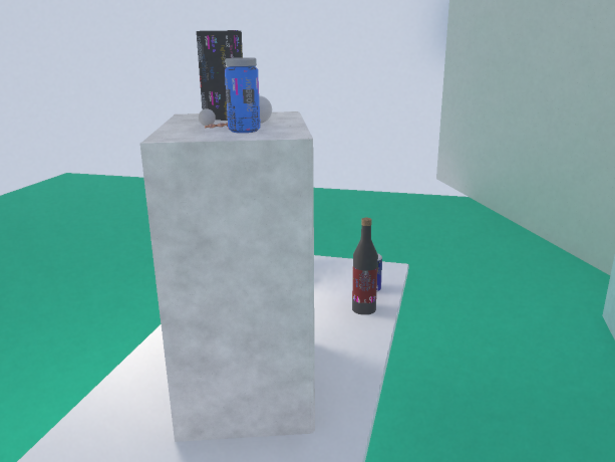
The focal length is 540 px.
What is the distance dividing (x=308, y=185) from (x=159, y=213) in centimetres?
27.7

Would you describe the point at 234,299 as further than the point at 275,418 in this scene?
No

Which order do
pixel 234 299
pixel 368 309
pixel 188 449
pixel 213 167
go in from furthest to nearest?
pixel 368 309 > pixel 188 449 > pixel 234 299 > pixel 213 167

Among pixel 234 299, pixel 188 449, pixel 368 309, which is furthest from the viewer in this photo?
pixel 368 309

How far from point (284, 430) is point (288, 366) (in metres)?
0.16

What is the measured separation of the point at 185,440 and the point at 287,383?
0.26m

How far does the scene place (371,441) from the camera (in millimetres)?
2380

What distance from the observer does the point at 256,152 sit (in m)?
0.95

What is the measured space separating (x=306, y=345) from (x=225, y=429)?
0.26 meters

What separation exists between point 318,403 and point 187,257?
1.661 ft

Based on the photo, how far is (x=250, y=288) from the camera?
104.0 centimetres

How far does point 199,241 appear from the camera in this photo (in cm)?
99.9

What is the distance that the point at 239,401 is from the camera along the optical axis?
1.12 metres

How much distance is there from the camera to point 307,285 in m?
1.05

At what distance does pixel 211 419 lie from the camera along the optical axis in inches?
44.65

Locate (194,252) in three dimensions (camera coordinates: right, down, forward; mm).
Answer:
(-213, 41, 1006)

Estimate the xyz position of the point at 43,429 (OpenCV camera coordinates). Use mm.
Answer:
(-1221, 917, 2472)

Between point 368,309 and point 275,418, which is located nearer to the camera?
point 275,418

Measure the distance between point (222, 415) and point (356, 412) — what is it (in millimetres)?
311

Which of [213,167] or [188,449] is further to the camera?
[188,449]

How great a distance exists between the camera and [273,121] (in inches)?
46.12

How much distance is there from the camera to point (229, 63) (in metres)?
0.98

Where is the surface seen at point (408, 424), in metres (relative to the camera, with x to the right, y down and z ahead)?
(0.470, 0.895, 2.484)
